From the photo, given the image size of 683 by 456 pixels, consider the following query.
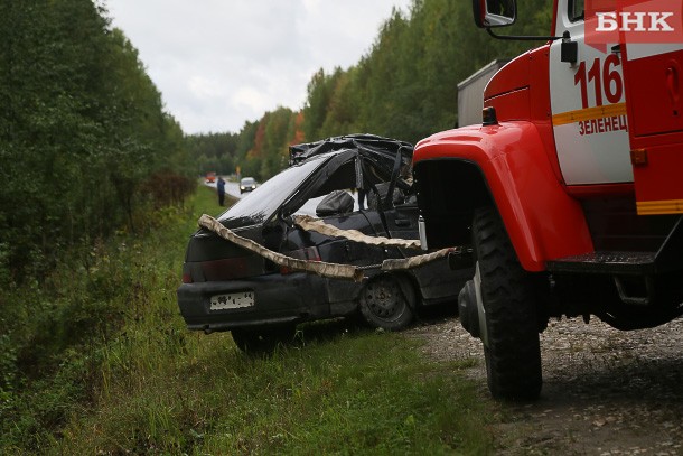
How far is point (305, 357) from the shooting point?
7.86 metres

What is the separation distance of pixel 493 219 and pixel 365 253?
3.56m

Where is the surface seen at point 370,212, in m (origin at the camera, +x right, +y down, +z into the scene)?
(0.27, -0.15, 8.85)

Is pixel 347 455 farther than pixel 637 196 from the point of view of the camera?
Yes

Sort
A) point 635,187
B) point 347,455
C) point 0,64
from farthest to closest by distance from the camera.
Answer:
point 0,64
point 347,455
point 635,187

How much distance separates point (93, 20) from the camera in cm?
3812

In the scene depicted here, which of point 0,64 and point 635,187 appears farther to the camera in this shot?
point 0,64

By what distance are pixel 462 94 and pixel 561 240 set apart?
22102 millimetres

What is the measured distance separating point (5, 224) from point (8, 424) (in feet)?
31.7

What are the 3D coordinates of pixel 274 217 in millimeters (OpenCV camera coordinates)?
(-589, -89, 8406)

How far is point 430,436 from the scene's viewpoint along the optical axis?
467 cm

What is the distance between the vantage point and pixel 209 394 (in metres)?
7.59

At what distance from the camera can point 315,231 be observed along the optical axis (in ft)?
27.7

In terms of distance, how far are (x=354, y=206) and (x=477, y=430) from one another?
4.59m

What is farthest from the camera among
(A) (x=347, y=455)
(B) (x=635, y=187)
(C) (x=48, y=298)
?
(C) (x=48, y=298)

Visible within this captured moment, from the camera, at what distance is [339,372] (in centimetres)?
688

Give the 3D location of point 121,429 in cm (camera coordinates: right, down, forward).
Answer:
(-171, 157, 738)

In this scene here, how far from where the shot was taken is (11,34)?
837 inches

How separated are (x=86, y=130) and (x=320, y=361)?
1685 cm

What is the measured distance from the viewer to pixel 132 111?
3453 centimetres

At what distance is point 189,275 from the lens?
8.50 metres

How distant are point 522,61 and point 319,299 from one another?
12.0 ft

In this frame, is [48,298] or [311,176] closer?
[311,176]
